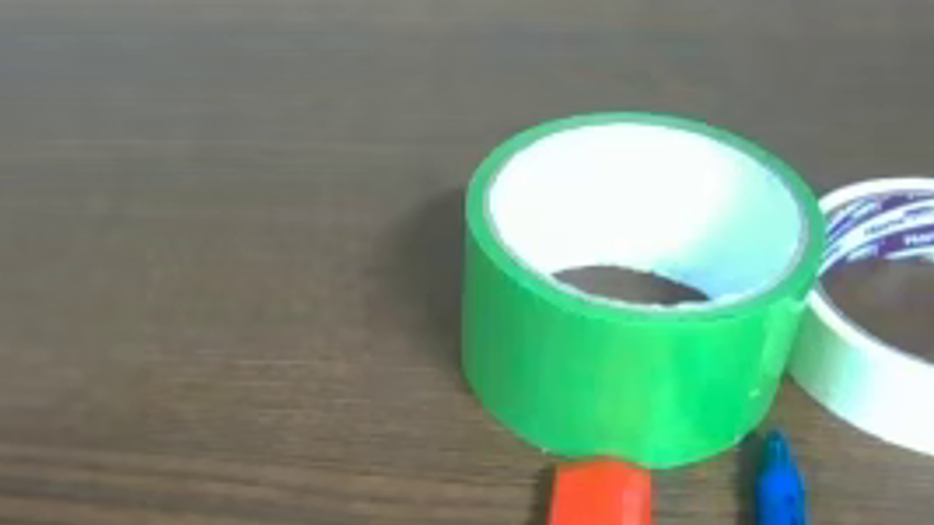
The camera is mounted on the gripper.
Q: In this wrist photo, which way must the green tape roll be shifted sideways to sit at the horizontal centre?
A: left
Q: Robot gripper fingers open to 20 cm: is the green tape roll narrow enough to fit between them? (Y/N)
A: Y
